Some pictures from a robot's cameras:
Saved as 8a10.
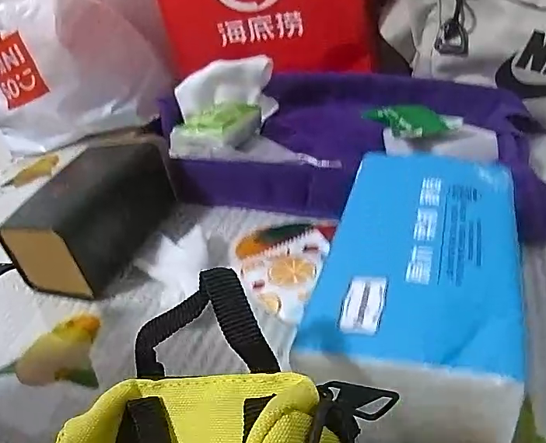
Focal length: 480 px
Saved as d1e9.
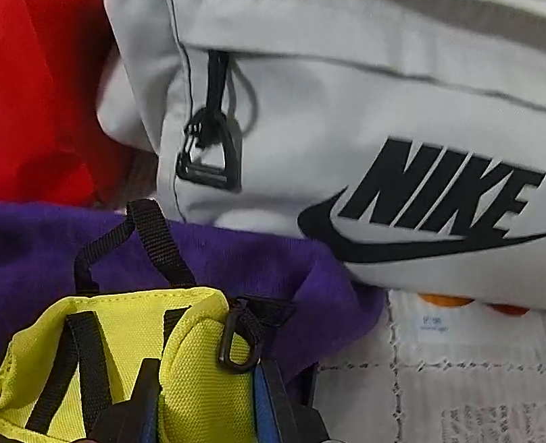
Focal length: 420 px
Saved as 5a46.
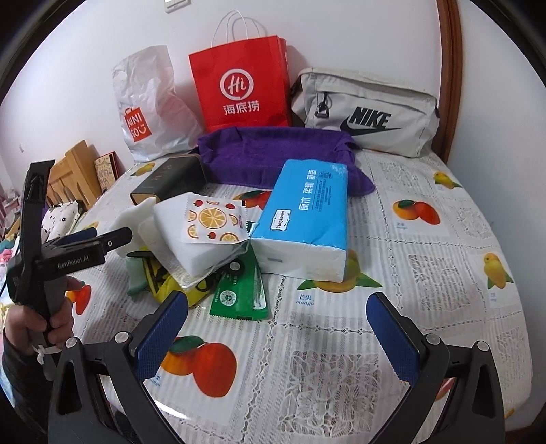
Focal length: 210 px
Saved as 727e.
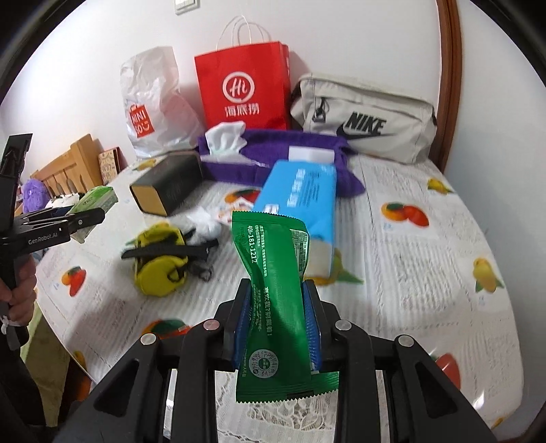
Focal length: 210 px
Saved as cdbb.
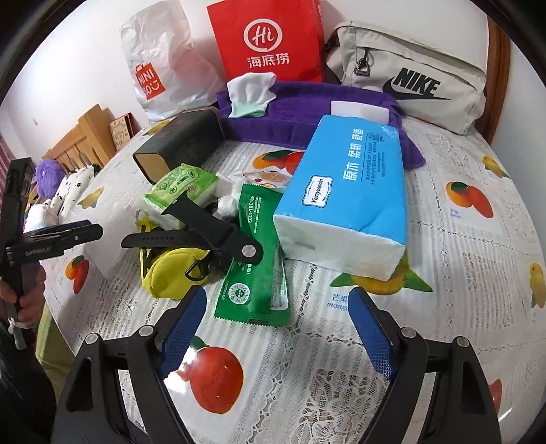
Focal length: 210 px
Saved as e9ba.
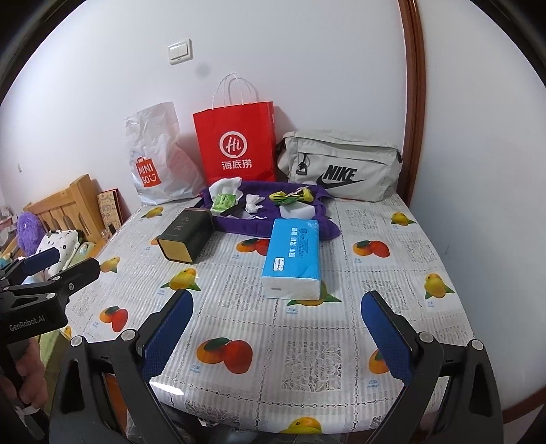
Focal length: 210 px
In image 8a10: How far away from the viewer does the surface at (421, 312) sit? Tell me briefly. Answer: The camera is 0.17 metres from the surface at (421, 312).
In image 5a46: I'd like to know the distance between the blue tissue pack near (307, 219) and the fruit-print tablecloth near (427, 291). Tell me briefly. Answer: That's roughly 0.16 metres.
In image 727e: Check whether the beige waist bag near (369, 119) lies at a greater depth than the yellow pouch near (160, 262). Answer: Yes.
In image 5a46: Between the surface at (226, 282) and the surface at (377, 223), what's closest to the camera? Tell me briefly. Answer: The closer one is the surface at (226, 282).
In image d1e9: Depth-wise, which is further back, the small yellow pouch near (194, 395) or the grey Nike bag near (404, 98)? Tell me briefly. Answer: The grey Nike bag is the farther one.
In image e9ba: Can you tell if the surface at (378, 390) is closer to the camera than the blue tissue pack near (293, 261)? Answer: Yes.
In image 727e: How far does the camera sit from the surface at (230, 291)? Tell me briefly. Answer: 0.21 metres.
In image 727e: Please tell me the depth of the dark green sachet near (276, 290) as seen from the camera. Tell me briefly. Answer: Maybe 0.11 metres.
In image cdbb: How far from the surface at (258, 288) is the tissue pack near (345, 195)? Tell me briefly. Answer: About 0.09 metres, straight-line.
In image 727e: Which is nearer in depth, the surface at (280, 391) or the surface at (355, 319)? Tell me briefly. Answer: Pretty sure it's the surface at (280, 391).
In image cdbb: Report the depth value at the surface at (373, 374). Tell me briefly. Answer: It's roughly 0.11 metres from the lens.
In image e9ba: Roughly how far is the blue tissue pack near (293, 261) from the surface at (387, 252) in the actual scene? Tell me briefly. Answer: 0.23 metres
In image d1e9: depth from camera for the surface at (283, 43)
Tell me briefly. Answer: I'd say 0.16 metres.
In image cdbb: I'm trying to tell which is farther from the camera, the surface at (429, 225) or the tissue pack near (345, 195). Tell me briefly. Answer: Looks like the surface at (429, 225).
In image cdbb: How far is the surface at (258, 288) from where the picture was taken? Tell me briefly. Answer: That's 0.15 metres.
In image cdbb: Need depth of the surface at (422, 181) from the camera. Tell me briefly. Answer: Roughly 0.20 metres.
